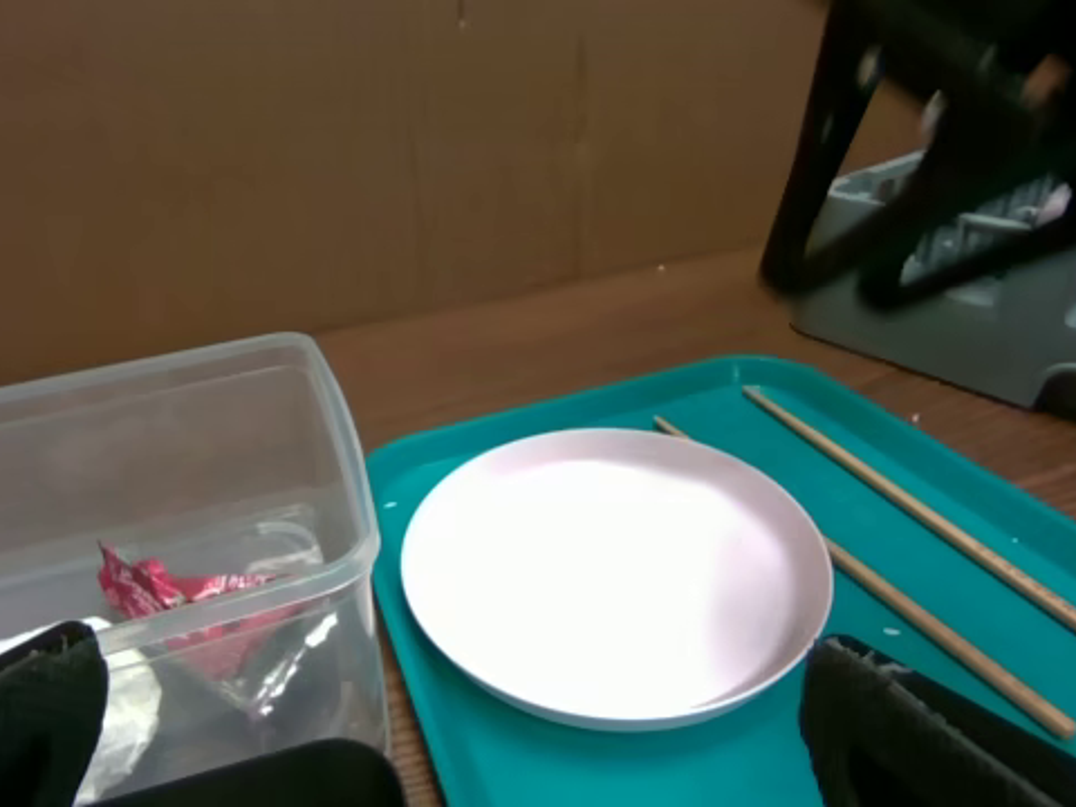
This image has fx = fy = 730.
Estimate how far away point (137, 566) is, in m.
0.35
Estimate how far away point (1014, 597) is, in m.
0.31
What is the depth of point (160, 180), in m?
0.52
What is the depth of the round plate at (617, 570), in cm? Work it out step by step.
Real size ≈ 18.1 cm
Edge pixels: (404, 579), (830, 579)
Size in pixels = 830 - 404 = 426 px
Depth = focal length × real size / size in pixels = 730 × 18.1 / 426 = 31.0 cm
